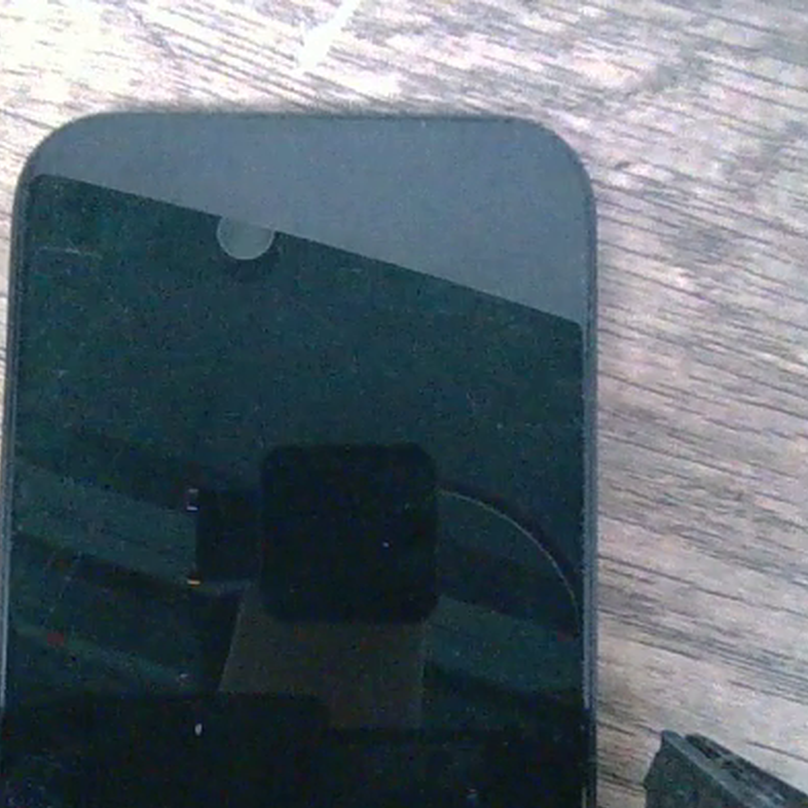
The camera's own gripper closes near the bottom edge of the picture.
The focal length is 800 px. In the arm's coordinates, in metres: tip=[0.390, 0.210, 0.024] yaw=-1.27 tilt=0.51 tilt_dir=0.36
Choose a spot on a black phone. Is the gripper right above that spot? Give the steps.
Black phone: at (297, 720)
Spot straight below the gripper: (303, 783)
Gap right in the image ≈ -0.001 m
Gap up in the image ≈ 0.008 m
Image right, in the arm's axes = (cos(yaw), sin(yaw)) = (cos(-1.27), sin(-1.27)) = (0.296, -0.955)
Image up, in the arm's axes = (-sin(yaw), cos(yaw)) = (0.955, 0.296)
Move = gap right × image right + gap up × image up = -0.001 × (0.296, -0.955) + 0.008 × (0.955, 0.296) = (0.007, 0.003) m
New position = tip + move = (0.390, 0.210) + (0.007, 0.003) = (0.397, 0.213) m
Distance to move = √(0.007² + 0.003²) = 0.008 m
Lined up (within 0.02 m)? 0.008 < 0.02, so yes
